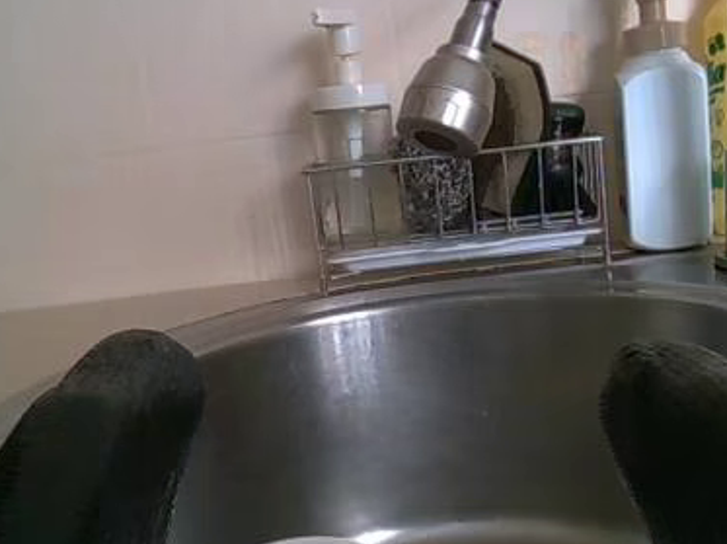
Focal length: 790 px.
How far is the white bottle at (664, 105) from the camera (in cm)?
48.9
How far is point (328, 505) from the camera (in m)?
0.493
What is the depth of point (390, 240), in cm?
54.2
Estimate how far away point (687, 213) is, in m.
0.523
